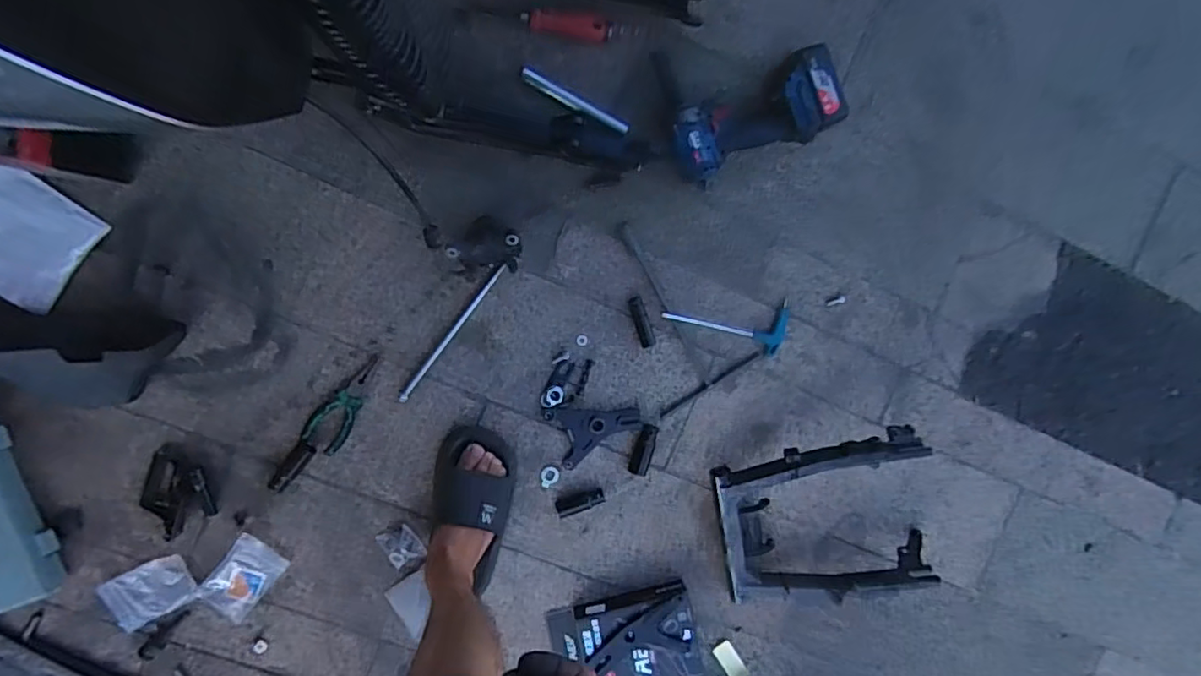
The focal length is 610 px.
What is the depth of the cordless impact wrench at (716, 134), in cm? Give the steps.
Edge pixels: (667, 111), (848, 111)
True span parallel to the image plane: about 25.7 cm
Span in the image = 848 - 667 = 181 px
Depth = focal length * true span / span in the image = 610 * 25.7 / 181 = 86.6 cm
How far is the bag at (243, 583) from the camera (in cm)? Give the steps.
Edge pixels: (269, 545), (217, 612)
True span parallel to the image plane: about 12.3 cm
Span in the image = sqrt((269 - 217)^2 + (612 - 545)^2) = 85 px
Depth = focal length * true span / span in the image = 610 * 12.3 / 85 = 88.3 cm
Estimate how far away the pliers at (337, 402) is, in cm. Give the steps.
Edge pixels: (374, 354), (312, 443)
True span parallel to the image plane: about 15.6 cm
Span in the image = sqrt((374 - 312)^2 + (443 - 354)^2) = 108 px
Depth = focal length * true span / span in the image = 610 * 15.6 / 108 = 88.1 cm
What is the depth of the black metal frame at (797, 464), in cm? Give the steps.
Edge pixels: (711, 490), (932, 451)
True span parallel to the image plane: about 34.1 cm
Span in the image = sqrt((932 - 711)^2 + (490 - 451)^2) = 224 px
Depth = focal length * true span / span in the image = 610 * 34.1 / 224 = 92.9 cm
